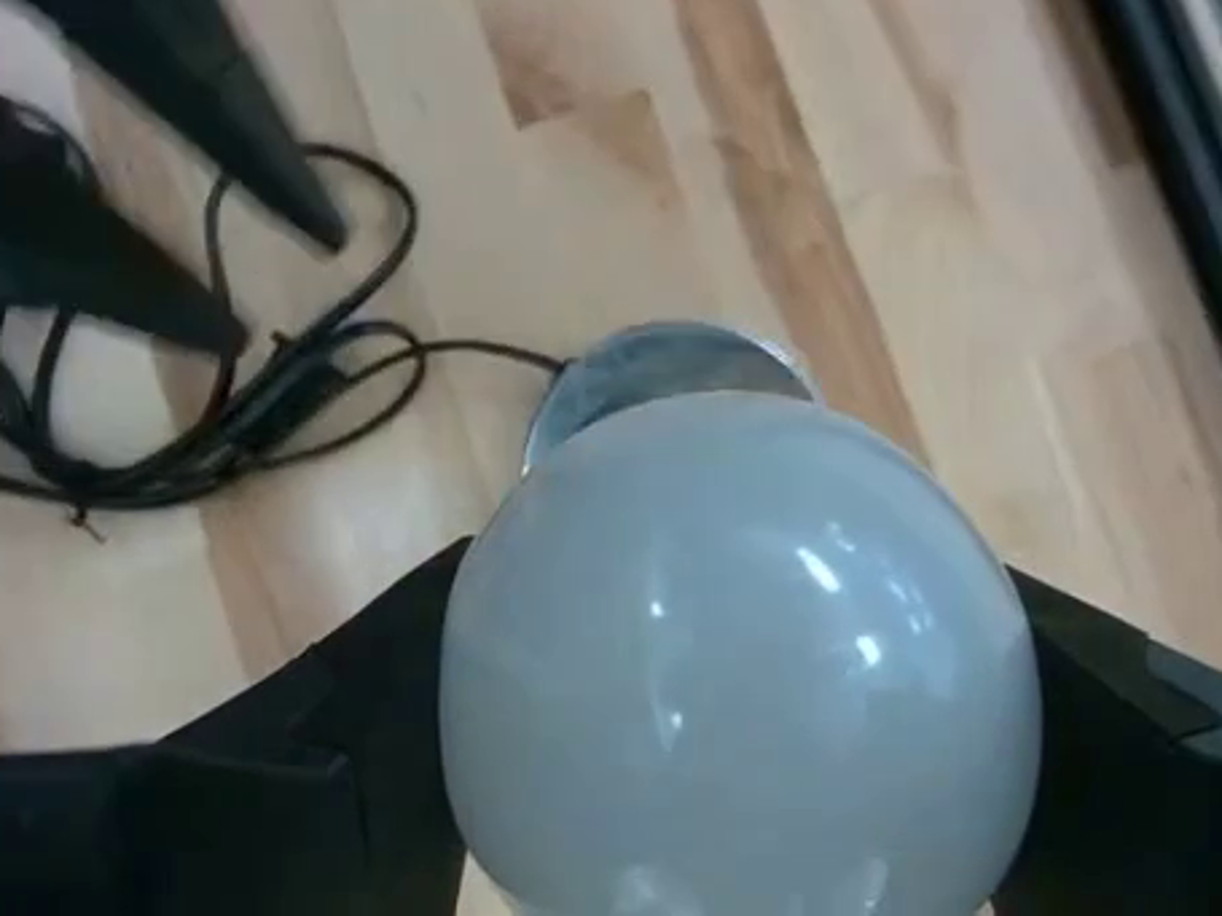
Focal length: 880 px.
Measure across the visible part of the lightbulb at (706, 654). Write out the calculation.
Physical span ≈ 5.2 cm
Opposite edges: (444, 654), (1032, 654)
Span in the image = 1032 - 444 = 588 px
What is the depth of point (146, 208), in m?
0.29
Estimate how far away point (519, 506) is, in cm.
8.0
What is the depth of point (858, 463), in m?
0.08
